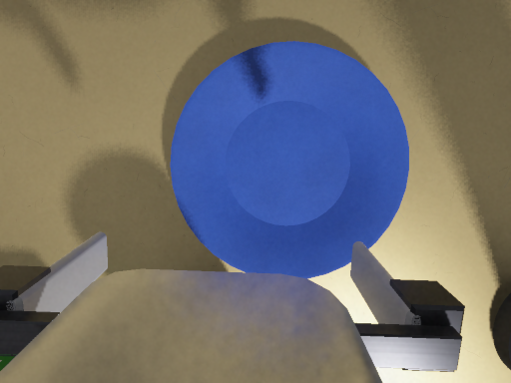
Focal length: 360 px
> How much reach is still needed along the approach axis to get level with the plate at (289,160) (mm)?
95 mm or so.
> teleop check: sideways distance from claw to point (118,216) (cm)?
Maybe 8.6 cm left.
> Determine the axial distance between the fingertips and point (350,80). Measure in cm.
Close to 8.5 cm.
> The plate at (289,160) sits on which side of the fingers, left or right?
For the plate at (289,160), it's right.
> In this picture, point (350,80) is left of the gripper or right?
Right, I think.
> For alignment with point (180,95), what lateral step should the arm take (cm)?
It comes to 4.0 cm left.
